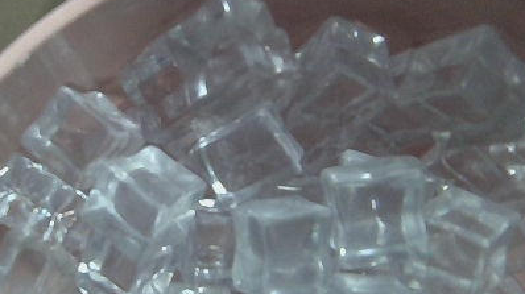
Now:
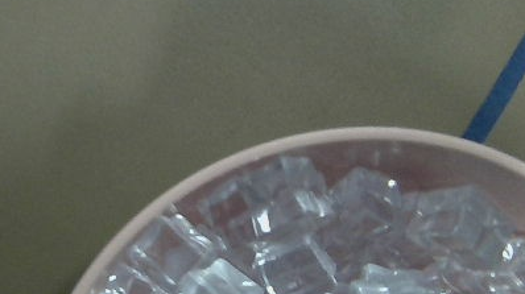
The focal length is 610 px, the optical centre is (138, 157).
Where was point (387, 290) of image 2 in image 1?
[369, 176]
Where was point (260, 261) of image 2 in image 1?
[201, 144]
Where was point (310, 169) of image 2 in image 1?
[266, 18]
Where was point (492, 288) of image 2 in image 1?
[511, 169]
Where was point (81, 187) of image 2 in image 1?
out of view
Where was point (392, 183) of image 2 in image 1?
[378, 40]
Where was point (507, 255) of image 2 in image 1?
out of view
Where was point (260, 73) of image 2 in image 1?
out of view
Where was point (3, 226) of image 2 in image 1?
out of view
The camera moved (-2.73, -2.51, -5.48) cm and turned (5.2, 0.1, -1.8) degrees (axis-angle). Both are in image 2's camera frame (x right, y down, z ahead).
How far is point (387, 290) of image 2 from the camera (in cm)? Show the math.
Match in image 1: (369, 176)
Lens distortion: small
Without the rotation = (369, 176) rotated by (-5.2, -0.1, 1.8) degrees = (368, 239)
Shift in y = 239 - 290 = -51 px
Pixels from centre = 239 - 157 = 82 px
Depth = (focal length * move down - pixels from centre * move ahead) / shift = (610 * (-2.51) - 82 * (-5.48)) / (-51) = (-1531.1 - (-449.36)) / (-51) = -1081.74 / (-51) = 21.2 cm
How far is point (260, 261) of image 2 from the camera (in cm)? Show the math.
Match in image 1: (201, 144)
Lens distortion: small
Without the rotation = (201, 144) rotated by (-5.2, -0.1, 1.8) degrees = (200, 201)
Shift in x = 200 - 260 = -60 px
Pixels from centre = 200 - 138 = 62 px
Depth = (focal length * move right - pixels from centre * move ahead) / shift = (610 * (-2.73) - 62 * (-5.48)) / (-60) = (-1665.3 - (-339.76)) / (-60) = -1325.54 / (-60) = 22.1 cm
